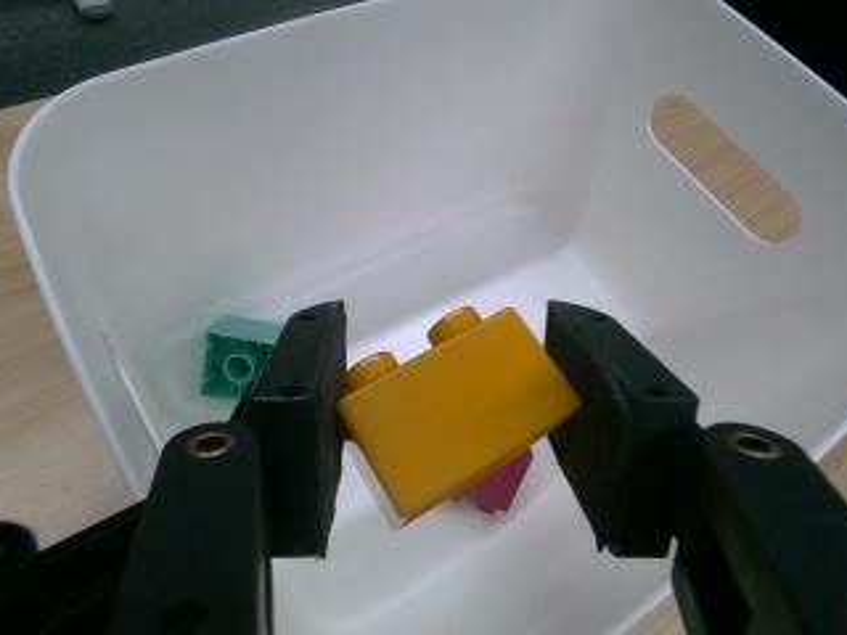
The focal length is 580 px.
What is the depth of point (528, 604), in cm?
24.7
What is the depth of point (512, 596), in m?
0.248
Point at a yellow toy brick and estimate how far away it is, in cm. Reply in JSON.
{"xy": [445, 414], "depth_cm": 8.9}
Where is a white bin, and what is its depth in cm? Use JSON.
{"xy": [395, 157], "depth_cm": 26.0}
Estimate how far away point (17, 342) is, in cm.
26.6
